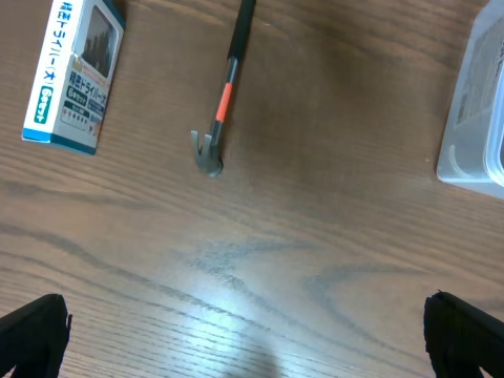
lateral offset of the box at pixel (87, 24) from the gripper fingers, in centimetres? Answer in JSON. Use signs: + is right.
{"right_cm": -13.0}

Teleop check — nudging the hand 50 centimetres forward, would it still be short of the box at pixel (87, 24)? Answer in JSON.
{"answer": false}

